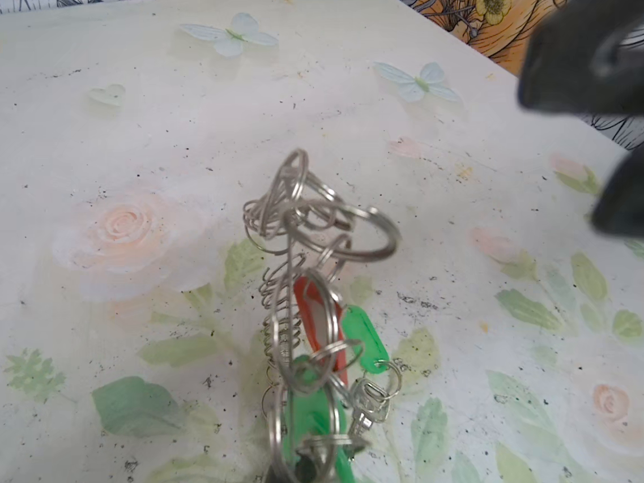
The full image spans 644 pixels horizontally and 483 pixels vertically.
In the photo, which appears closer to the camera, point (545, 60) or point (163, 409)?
point (545, 60)

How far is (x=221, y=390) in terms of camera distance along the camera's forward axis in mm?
218

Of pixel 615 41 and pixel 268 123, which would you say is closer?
pixel 615 41

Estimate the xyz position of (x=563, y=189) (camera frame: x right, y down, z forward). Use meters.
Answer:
(0.255, -0.050, 0.434)

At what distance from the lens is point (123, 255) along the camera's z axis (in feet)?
0.845

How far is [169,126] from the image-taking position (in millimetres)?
351

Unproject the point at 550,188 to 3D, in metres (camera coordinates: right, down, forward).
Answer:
(0.240, -0.051, 0.430)

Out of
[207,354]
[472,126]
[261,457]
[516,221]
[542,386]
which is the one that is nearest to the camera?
[261,457]

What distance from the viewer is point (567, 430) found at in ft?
0.847

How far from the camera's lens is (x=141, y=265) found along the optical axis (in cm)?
25.6

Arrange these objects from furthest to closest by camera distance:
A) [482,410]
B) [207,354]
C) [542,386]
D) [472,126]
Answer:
[472,126] > [542,386] > [482,410] > [207,354]

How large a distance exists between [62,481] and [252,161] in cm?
25.9

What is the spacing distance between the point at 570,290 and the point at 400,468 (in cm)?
22.3

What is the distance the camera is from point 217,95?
15.67 inches

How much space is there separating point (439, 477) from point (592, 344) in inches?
6.93

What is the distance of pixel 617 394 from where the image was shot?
28.6 cm

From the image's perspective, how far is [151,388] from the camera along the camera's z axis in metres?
0.209

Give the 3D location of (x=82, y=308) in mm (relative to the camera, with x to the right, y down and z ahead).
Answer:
(-152, 40, 227)

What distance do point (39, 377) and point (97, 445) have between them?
0.168 feet

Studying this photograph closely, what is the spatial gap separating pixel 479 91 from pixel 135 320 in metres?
0.500

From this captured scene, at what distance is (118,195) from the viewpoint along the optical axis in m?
0.289

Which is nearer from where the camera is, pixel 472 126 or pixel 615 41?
pixel 615 41

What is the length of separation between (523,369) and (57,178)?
0.374m
